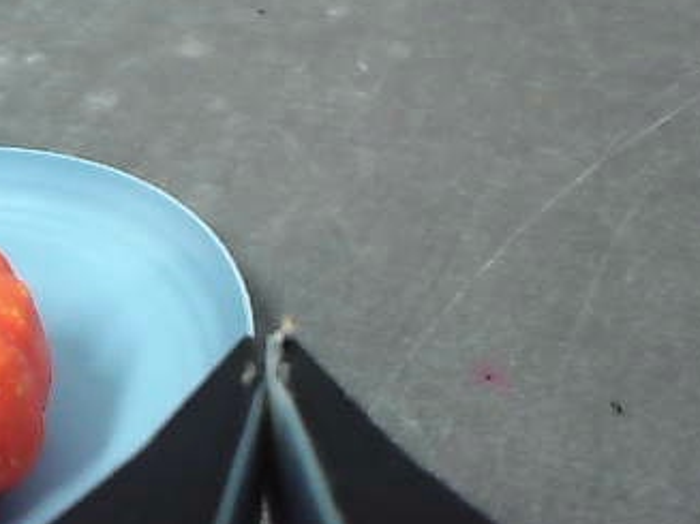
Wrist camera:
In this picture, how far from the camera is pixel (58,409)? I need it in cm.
That's 27.6 cm.

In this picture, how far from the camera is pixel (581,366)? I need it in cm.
That's 31.0 cm.

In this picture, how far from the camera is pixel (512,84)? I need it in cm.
That's 45.0 cm.

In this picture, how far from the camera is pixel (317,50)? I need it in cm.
That's 46.9 cm.

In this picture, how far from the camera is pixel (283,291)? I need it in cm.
That's 32.7 cm.

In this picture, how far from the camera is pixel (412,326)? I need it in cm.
That's 31.9 cm.

